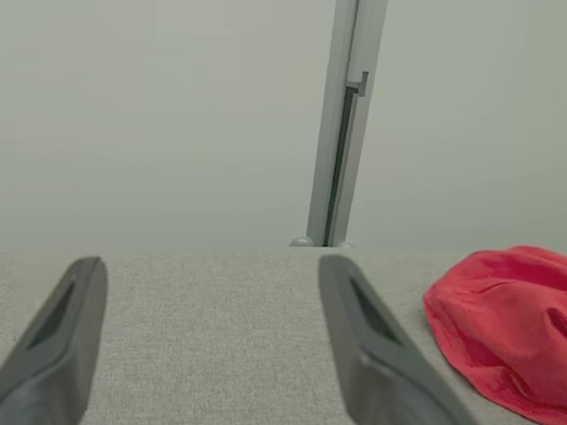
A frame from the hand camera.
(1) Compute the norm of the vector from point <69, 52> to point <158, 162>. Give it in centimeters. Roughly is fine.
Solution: 20
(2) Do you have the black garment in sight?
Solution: No.
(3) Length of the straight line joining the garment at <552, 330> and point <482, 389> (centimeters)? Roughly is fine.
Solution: 5
